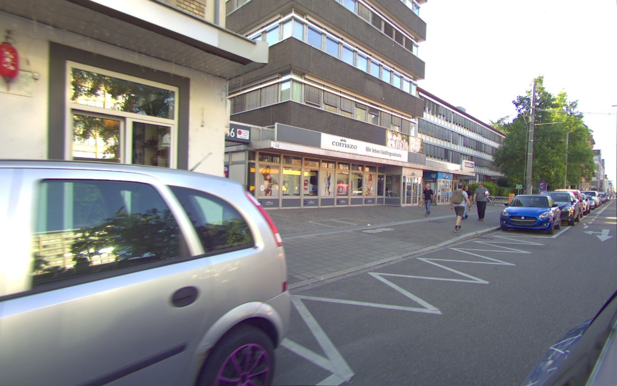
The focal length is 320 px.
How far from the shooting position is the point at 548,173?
3920 centimetres

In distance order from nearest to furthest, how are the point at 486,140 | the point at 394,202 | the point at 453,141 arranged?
the point at 394,202, the point at 453,141, the point at 486,140

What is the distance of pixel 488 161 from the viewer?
71.1 metres

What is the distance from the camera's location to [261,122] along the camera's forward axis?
55.7ft

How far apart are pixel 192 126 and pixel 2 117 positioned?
9.08 feet

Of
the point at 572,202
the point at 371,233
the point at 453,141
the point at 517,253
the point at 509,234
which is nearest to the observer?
the point at 517,253

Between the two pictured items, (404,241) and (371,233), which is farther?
(371,233)

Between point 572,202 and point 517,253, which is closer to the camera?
point 517,253

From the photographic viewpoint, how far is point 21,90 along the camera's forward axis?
14.9 ft

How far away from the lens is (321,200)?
18.3 m

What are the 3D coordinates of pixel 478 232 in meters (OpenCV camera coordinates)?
(6.23, 1.48, 11.38)

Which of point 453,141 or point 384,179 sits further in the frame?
point 453,141

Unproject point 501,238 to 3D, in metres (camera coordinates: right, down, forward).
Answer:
(6.40, 1.54, 10.35)

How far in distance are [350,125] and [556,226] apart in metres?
10.8

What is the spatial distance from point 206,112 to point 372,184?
1700 cm

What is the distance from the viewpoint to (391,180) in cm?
2621

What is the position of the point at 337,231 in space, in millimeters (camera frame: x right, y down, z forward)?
(1070, 1290, 10249)

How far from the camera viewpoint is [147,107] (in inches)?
321

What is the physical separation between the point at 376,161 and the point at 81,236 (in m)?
19.0

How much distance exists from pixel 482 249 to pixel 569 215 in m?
10.4

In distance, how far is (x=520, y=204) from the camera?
12.9m

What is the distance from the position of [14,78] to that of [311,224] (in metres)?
8.56

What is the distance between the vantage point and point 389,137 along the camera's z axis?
2203 centimetres
